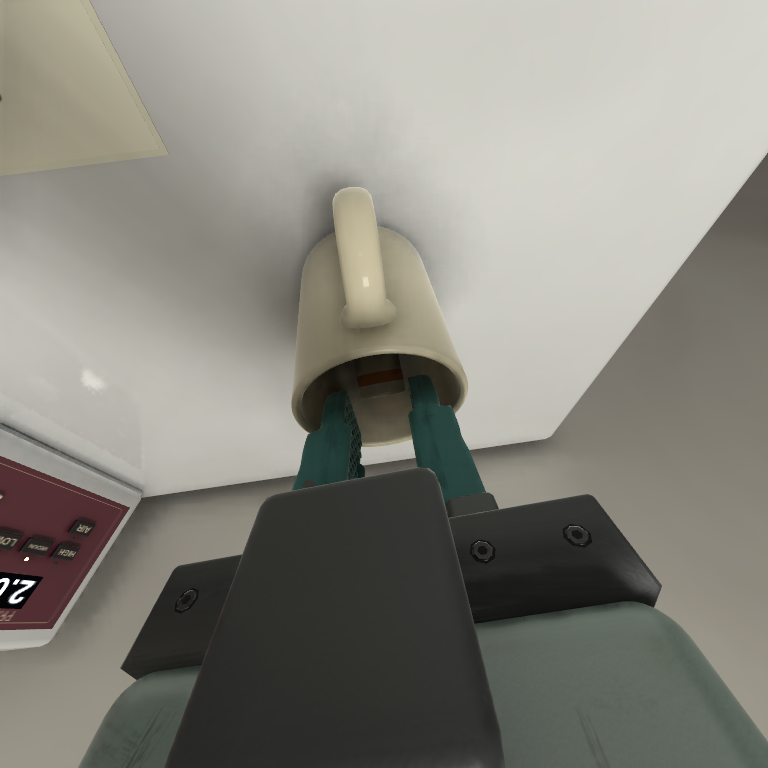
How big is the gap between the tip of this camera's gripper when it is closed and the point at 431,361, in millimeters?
44

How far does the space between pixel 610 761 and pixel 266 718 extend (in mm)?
40

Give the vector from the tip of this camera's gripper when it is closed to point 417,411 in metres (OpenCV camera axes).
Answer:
(0.013, -0.001, -0.034)

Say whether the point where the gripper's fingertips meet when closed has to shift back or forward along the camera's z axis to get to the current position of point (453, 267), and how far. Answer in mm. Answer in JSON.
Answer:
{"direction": "forward", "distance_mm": 47}

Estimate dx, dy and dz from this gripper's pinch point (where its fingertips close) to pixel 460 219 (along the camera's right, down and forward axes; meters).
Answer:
(0.043, -0.103, 0.022)

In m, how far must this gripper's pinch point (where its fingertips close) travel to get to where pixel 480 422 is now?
0.251

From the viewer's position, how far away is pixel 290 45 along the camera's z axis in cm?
11.9

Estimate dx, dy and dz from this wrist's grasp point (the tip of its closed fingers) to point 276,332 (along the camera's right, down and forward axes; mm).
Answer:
(-76, -48, 71)

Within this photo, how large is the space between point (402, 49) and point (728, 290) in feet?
2.696

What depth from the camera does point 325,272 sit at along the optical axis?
15.4 centimetres

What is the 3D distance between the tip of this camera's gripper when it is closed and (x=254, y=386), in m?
0.160

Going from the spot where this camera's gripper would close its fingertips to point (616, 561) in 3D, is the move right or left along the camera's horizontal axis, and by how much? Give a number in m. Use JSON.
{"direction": "right", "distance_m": 0.040}

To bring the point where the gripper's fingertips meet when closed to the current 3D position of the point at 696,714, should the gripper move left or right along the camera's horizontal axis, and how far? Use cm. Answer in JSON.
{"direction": "right", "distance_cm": 3.8}

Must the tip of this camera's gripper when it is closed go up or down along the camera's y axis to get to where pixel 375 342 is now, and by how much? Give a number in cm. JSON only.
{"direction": "up", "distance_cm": 2.7}

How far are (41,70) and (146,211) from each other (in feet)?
0.166

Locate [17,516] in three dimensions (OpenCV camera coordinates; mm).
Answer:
(-323, 117, 285)

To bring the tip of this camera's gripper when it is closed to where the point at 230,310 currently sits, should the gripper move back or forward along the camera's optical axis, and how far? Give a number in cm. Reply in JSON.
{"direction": "forward", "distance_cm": 5.2}

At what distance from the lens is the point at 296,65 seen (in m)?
0.124

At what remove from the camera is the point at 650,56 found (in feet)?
0.441

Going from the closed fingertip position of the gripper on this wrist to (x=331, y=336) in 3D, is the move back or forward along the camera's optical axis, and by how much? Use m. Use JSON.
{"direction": "back", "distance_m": 0.032}
